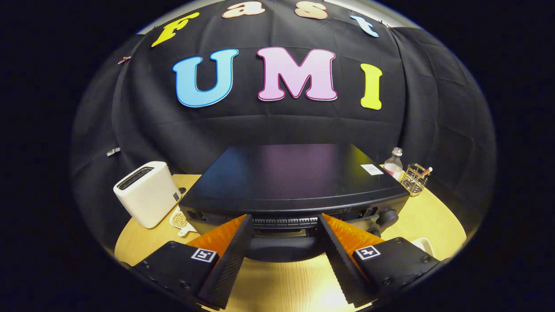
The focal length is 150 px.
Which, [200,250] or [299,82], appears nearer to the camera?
[200,250]

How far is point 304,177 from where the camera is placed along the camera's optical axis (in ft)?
0.668

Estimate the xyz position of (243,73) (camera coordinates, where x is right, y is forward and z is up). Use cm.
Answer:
(-15.3, 53.7, 41.4)

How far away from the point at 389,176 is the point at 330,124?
0.540 meters

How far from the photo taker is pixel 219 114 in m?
0.598

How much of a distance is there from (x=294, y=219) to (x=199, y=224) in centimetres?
12.5

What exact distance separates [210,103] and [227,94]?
0.088 meters

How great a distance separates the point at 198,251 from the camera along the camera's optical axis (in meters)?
0.062

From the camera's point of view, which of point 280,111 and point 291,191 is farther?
point 280,111

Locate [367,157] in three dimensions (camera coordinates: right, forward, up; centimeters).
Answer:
(18.0, 25.7, -0.3)

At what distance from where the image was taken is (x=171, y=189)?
1.192ft

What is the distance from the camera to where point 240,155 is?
0.951ft

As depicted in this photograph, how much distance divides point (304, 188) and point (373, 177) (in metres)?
0.114

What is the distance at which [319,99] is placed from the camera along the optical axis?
0.619 meters

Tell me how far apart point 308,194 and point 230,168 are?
0.455ft

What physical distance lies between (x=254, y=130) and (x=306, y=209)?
21.91 inches

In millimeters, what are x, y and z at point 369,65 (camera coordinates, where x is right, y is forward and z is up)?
(507, 549, 595)

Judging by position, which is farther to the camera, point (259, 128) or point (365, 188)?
point (259, 128)

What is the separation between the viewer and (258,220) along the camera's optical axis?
147mm

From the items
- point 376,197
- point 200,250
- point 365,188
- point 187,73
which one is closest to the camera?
point 200,250

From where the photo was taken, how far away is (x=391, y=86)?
606 mm

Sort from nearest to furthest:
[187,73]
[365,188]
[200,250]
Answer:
1. [200,250]
2. [365,188]
3. [187,73]

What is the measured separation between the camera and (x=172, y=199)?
359 mm
